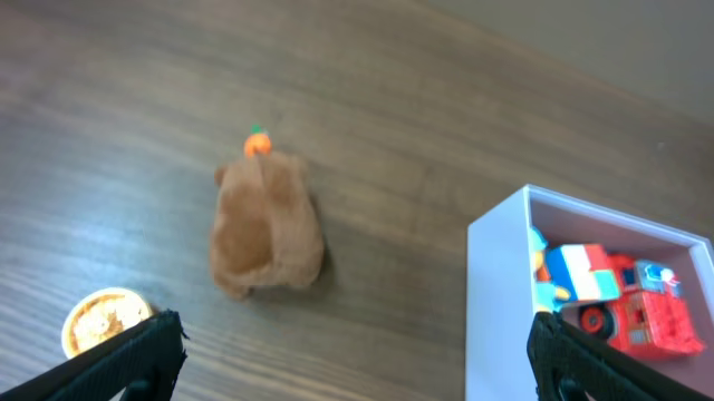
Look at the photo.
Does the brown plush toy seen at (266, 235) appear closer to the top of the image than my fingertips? yes
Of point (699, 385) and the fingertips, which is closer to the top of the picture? the fingertips
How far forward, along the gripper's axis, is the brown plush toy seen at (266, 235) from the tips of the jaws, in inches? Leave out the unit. 4.9
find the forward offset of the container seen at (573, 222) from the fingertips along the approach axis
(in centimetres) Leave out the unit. 21.4
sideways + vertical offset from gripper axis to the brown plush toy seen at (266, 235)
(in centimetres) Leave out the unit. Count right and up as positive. (-5.7, -4.8)
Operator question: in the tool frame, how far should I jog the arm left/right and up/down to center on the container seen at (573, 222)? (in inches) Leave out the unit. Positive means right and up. (+7.7, -3.5)
